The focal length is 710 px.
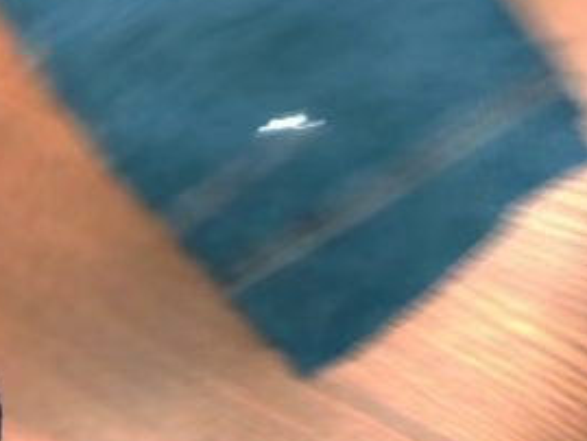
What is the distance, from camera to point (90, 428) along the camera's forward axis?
0.35 metres

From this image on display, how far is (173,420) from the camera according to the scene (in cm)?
34.7

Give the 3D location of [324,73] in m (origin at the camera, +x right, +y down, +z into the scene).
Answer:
(0.012, -0.059, 0.279)

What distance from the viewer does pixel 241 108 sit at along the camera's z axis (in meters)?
0.28

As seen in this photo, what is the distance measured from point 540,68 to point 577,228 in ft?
0.27

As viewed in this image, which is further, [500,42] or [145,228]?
[145,228]

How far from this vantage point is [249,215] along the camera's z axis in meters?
0.28

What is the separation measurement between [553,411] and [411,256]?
0.382 feet

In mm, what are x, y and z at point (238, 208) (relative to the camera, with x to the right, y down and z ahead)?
(-21, -5, 282)

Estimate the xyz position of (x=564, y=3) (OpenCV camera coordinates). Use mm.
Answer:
(127, -102, 319)

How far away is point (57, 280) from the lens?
0.35 meters

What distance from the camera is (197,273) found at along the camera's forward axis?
341 millimetres

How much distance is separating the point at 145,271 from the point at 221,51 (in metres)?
0.12

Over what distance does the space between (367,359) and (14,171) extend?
0.622 ft

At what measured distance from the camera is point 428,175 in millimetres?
283

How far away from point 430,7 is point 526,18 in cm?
6.7

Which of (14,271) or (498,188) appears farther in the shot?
(14,271)

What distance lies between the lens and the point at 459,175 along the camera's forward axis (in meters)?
0.28

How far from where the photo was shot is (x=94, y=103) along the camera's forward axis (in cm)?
28.6

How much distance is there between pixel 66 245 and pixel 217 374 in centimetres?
9.4

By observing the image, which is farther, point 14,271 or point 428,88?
point 14,271
